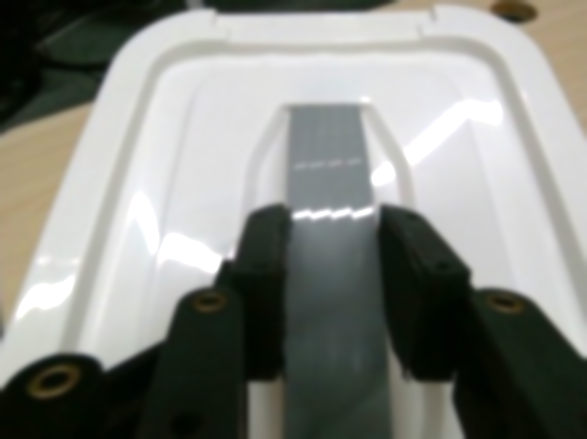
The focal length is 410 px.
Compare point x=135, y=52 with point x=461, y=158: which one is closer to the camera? point x=461, y=158
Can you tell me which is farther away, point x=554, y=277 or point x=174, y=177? point x=174, y=177
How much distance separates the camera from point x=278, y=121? 0.196 meters
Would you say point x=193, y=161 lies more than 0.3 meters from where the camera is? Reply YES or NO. NO
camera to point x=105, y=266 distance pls 0.161 meters
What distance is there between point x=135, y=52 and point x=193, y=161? 0.076 meters
